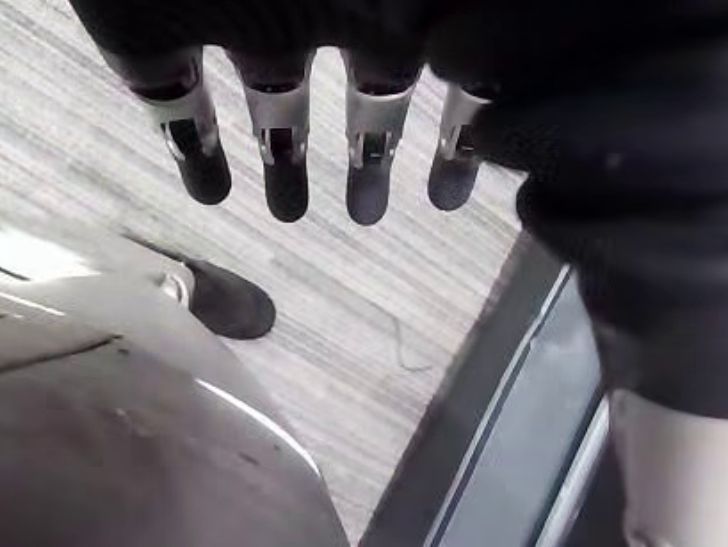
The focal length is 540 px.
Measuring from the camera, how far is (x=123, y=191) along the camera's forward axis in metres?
0.555

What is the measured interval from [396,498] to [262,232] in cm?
34.2

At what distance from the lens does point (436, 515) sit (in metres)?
0.519

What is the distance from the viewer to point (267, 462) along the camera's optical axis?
130mm

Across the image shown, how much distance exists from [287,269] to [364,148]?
0.447 metres

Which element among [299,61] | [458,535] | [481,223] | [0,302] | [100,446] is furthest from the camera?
[481,223]

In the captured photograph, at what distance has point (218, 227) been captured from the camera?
1.913 ft

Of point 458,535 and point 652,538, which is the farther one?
point 458,535

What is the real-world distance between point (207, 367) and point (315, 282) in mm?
427

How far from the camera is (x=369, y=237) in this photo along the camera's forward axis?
25.20 inches

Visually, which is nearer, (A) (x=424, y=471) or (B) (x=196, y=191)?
(B) (x=196, y=191)

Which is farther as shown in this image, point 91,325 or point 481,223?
point 481,223

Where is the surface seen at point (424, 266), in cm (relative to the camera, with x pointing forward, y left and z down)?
(66.0, -7.3, -0.7)

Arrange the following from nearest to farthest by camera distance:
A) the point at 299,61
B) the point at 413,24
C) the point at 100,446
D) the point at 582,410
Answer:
1. the point at 413,24
2. the point at 100,446
3. the point at 299,61
4. the point at 582,410

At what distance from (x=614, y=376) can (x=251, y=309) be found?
1.727ft

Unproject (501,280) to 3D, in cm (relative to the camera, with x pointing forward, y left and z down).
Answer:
(69.3, -17.4, 1.0)

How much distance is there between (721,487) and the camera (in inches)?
2.73

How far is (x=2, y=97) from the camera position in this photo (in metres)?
0.528

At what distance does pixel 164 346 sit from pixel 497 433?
43.6 cm

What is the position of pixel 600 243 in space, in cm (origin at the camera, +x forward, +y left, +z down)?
(6.3, -2.7, -0.3)

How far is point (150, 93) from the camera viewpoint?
0.128 metres

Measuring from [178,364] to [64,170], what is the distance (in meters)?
0.461

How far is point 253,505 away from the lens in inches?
4.04
